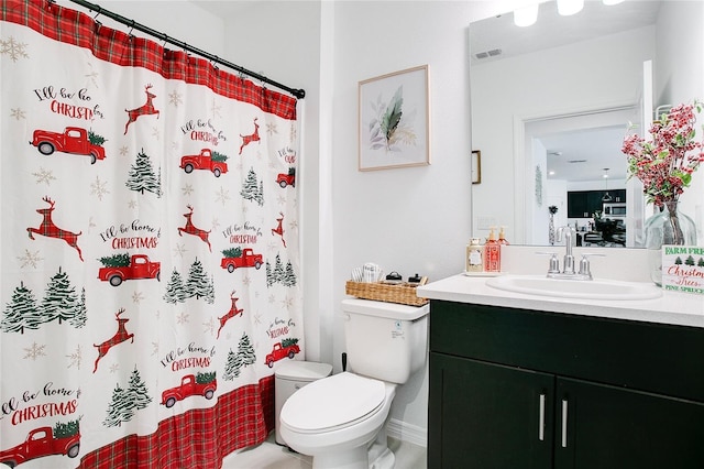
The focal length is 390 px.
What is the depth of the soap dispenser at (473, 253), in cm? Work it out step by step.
Opposite edges: (474, 237), (474, 272)
Physical size ≈ 16.3 cm
Size in pixels = 272 − 237 = 35 px
Depth = focal length × physical size ÷ size in pixels = 390 × 16.3 ÷ 35 = 181.6 cm
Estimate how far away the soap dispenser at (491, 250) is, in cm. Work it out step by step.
Opposite edges: (493, 227), (493, 273)
Physical size ≈ 21.2 cm
Size in pixels = 273 − 227 = 46 px
Depth = focal length × physical size ÷ size in pixels = 390 × 21.2 ÷ 46 = 179.7 cm
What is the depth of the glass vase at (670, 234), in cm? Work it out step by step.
Opposite edges: (661, 211), (661, 286)
Physical size ≈ 27.4 cm
Size in pixels = 286 − 211 = 75 px
Depth = focal length × physical size ÷ size in pixels = 390 × 27.4 ÷ 75 = 142.5 cm
